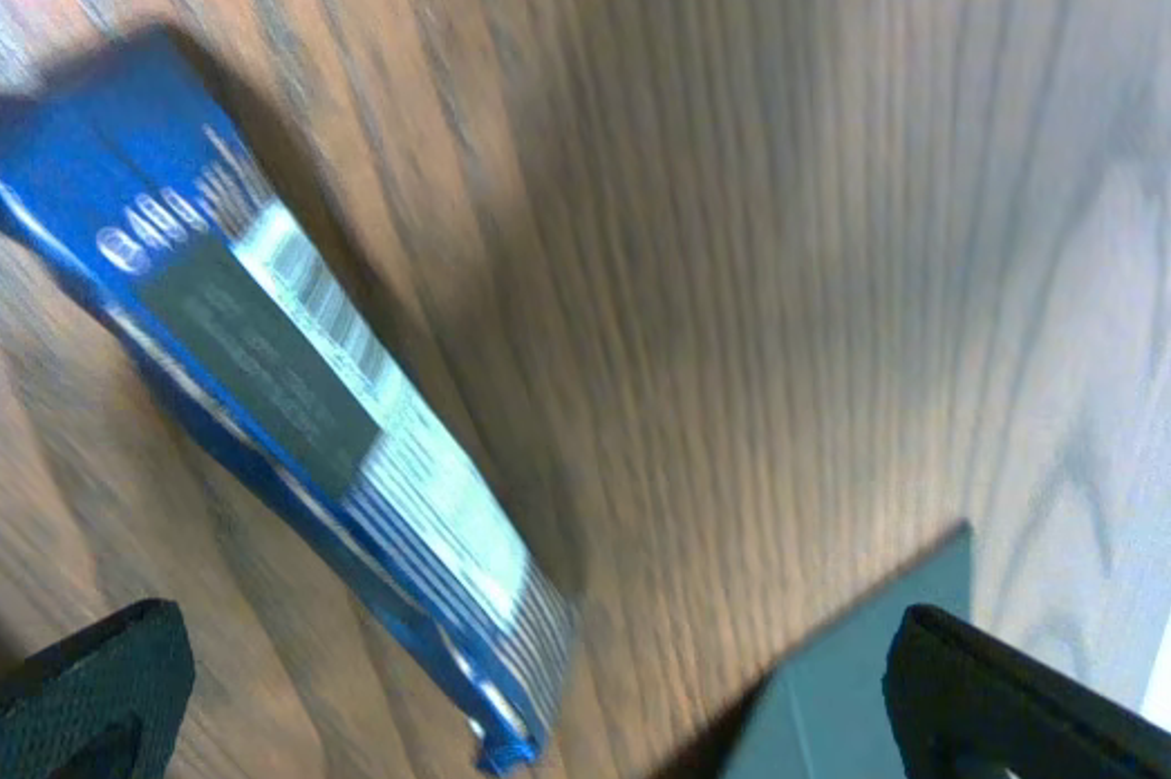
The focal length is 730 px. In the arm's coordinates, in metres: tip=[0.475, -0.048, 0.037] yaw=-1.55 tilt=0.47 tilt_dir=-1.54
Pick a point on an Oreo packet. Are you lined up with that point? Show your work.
Oreo packet: at (110, 173)
Where the gripper would land: (466, 552)
Error right in the image ≈ -0.036 m
Error up in the image ≈ 0.059 m
Image right, in the arm's axes = (cos(yaw), sin(yaw)) = (cos(-1.55), sin(-1.55)) = (0.021, -1.000)
Image up, in the arm's axes = (-sin(yaw), cos(yaw)) = (1.000, 0.021)
Move = error right · image right + error up · image up = -0.036 · (0.021, -1.000) + 0.059 · (1.000, 0.021) = (0.058, 0.037) m
Target = tip + move = (0.475, -0.048) + (0.058, 0.037) = (0.533, -0.011) m
Length of the move = √(0.058² + 0.037²) = 0.069 m
Lined up (within 0.02 m)? 0.069 ≥ 0.02, so no
